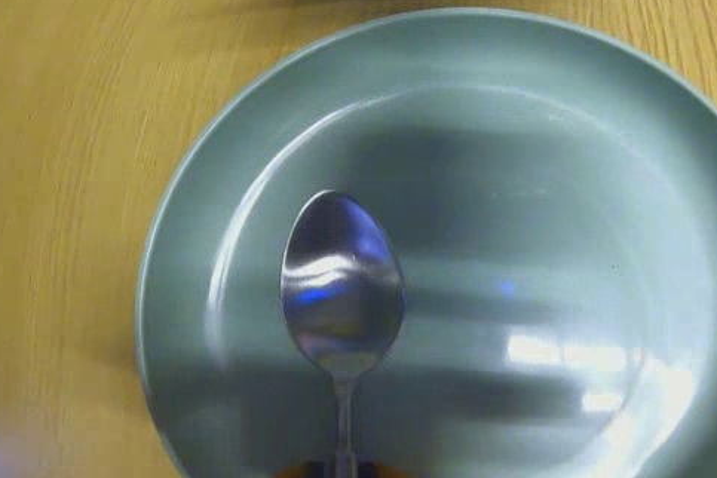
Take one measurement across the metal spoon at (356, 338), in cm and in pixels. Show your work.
Physical size: about 3.2 cm
Edges: (303, 353), (400, 326)
Size in the image = sqrt((400 - 303)^2 + (353 - 326)^2) = 101 px
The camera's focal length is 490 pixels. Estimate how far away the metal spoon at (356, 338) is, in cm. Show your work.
Distance from the camera = focal length * physical size / size in the image = 490 * 3.2 / 101 = 15.5 cm
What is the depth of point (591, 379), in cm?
14.2
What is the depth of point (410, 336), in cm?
15.8
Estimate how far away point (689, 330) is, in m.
0.131
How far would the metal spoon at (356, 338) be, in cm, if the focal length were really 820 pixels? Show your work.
Distance from the camera = focal length * physical size / size in the image = 820 * 3.2 / 101 = 26.0 cm
